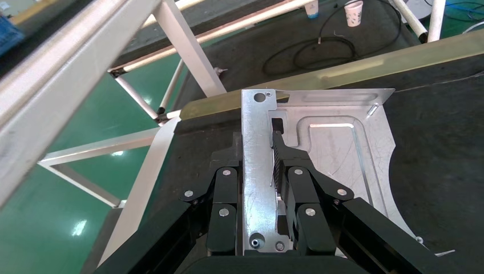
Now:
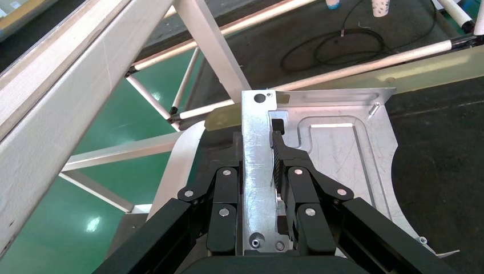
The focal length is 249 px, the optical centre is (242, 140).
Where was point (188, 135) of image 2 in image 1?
[166, 128]
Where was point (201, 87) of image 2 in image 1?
[188, 90]
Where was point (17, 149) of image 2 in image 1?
[32, 114]
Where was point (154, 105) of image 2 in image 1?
[143, 106]
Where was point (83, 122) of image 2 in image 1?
[76, 101]
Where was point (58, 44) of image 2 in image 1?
[59, 45]
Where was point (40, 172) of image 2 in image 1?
[46, 132]
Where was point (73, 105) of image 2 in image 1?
[69, 89]
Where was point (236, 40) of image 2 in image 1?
[222, 45]
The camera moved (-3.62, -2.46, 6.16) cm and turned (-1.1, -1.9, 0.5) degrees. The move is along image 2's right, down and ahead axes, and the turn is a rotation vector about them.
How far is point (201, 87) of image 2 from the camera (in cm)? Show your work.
In image 1: (188, 90)
Lens distortion: small
With the camera's turn undone = (188, 90) rotated by (1.1, 1.9, -0.5) degrees = (196, 86)
Disparity in x = 196 - 201 = -5 px, too small to triangulate
Depth by eye ≈ 129.8 cm
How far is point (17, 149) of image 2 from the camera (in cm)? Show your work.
In image 1: (32, 114)
Lens distortion: small
With the camera's turn undone = (32, 114) rotated by (1.1, 1.9, -0.5) degrees = (45, 112)
Disparity in y = 112 - 149 = -37 px
Pixels from centre = 112 - 140 = -28 px
Depth = (focal length * move down - pixels from centre * move ahead) / disparity = (249 * (-2.46) - (-28) * 6.16) / (-37) = (-612.54 - (-172.48)) / (-37) = -440.06 / (-37) = 11.9 cm
